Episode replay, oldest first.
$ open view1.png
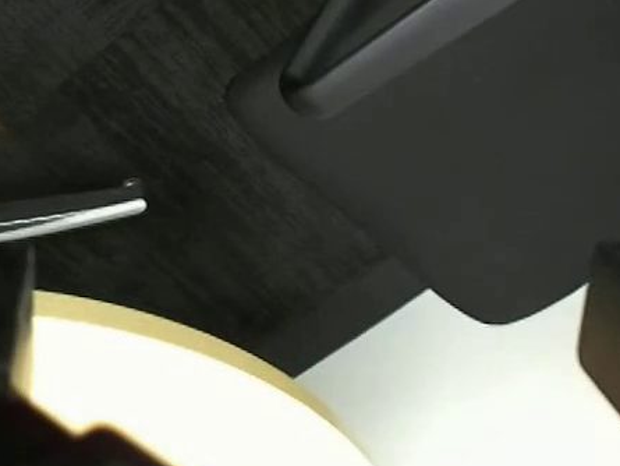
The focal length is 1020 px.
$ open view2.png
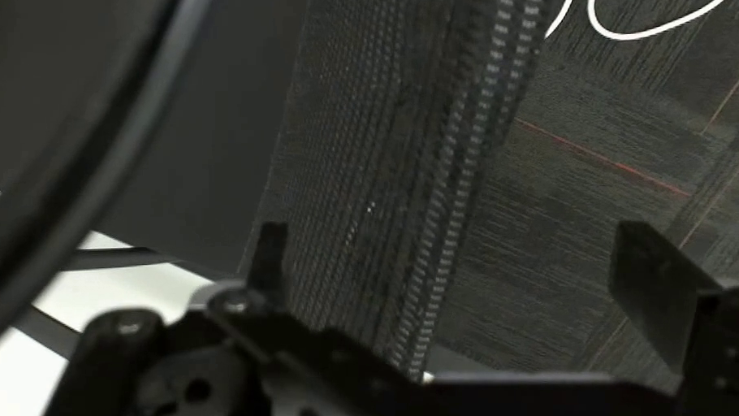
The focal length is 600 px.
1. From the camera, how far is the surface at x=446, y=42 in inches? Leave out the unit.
5.8
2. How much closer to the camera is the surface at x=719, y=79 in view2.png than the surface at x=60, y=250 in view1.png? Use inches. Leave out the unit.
19.4
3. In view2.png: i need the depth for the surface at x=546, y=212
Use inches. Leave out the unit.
47.6
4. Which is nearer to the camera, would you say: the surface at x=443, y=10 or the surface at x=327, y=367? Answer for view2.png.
surface at x=327, y=367
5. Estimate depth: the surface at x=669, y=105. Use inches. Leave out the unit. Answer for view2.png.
42.8
